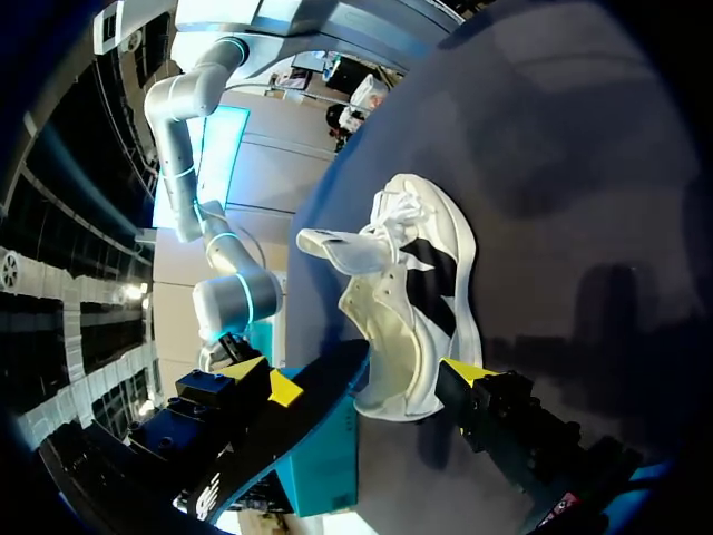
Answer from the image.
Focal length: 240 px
### Say how far the spot at (322, 156) is from the spot at (345, 244). Answer in millimeters.
2721 mm

### How far is the spot at (225, 198) to the spot at (436, 409)? Answer in millimeters.
1923 mm

### Which sits closer to the camera, the spot at (436, 409) or the spot at (344, 185), in this frame?
The spot at (436, 409)

